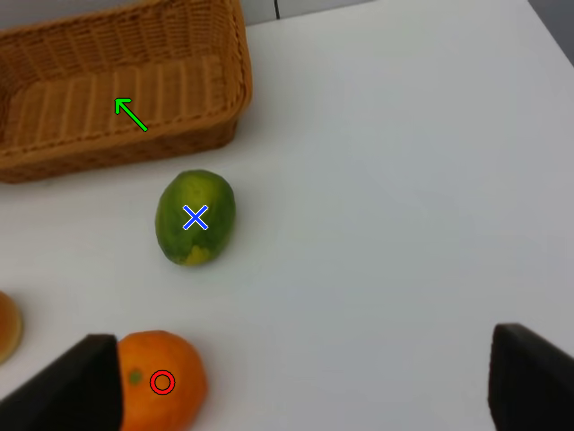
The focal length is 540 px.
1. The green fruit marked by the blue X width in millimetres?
62 millimeters.
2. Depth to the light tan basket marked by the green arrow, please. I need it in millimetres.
582 millimeters.
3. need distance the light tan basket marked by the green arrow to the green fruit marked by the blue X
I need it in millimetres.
235 millimeters.
